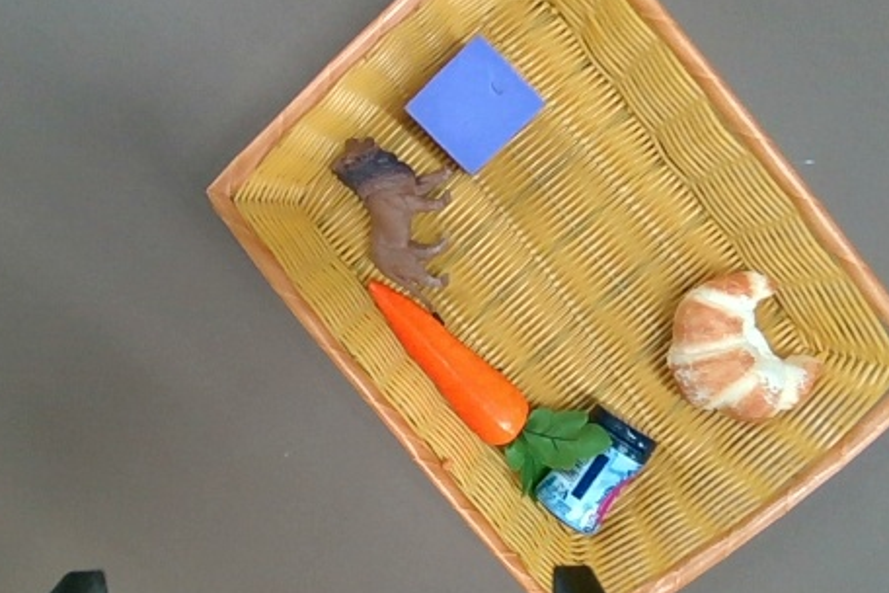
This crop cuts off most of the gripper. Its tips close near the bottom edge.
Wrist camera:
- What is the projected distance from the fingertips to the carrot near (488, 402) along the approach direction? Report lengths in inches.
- About 13.2 in, forward only.
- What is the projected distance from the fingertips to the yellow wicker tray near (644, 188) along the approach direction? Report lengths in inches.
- About 14.1 in, forward only.
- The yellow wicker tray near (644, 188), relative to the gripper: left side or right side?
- The yellow wicker tray near (644, 188)? right.
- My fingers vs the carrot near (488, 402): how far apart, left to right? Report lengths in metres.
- Close to 0.084 m to the right.
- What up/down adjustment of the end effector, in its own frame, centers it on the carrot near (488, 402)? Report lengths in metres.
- It's 0.045 m down.
